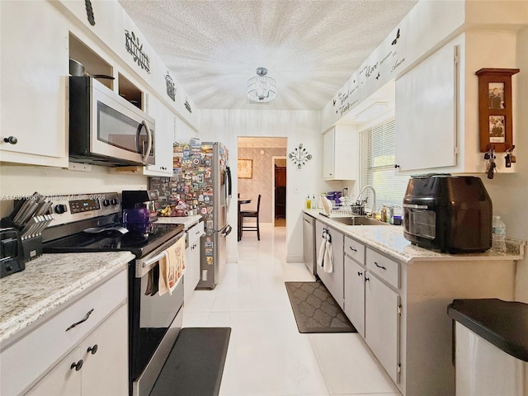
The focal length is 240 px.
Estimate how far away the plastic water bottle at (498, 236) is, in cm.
141.2
